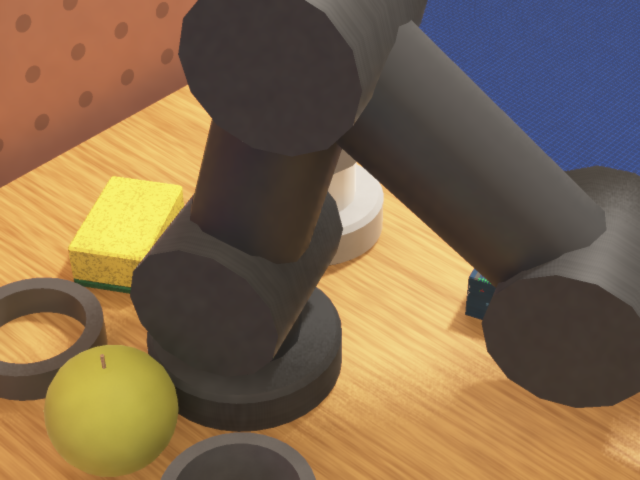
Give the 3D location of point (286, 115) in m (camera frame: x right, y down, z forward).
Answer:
(-0.017, -0.065, 0.632)

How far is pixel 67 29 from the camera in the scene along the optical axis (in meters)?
1.03

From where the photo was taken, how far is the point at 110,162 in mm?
1039

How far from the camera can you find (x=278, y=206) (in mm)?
705

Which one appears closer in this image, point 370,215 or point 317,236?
point 317,236

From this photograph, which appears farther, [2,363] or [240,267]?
[2,363]

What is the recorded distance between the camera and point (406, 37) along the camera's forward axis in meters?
0.64

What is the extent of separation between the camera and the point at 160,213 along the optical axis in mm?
923

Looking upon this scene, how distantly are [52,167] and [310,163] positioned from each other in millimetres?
414

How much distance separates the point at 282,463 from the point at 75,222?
33.5 cm

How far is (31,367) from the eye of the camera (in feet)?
2.69

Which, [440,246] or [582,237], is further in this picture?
[440,246]

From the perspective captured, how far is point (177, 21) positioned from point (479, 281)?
43.0 centimetres

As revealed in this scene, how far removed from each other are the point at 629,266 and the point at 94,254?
395mm

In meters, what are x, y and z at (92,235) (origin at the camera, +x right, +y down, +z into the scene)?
(-0.169, -0.003, 0.904)

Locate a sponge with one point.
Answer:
[122,231]

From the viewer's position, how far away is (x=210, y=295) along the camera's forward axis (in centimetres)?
74.0

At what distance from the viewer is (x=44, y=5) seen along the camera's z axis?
1003mm
